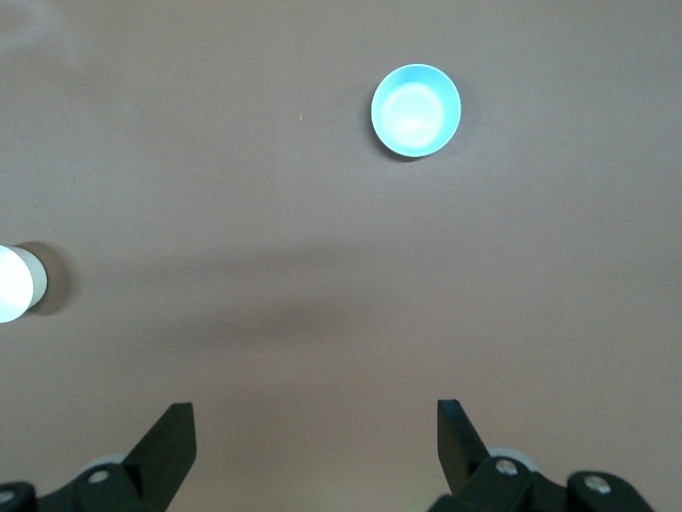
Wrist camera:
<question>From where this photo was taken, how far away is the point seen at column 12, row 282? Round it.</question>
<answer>~0.60 m</answer>
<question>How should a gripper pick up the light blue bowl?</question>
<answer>Close the fingers gently on its rim and keep it level as it lifts.</answer>
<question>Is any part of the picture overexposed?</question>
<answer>Yes, the white object at the left edge looks washed out by bright light.</answer>
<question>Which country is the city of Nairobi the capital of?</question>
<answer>Kenya</answer>
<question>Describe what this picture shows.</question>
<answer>Two black gripper fingers reach in from the bottom over a plain grey-brown surface with a light blue bowl near the top and a round white object partly cut off at the left.</answer>
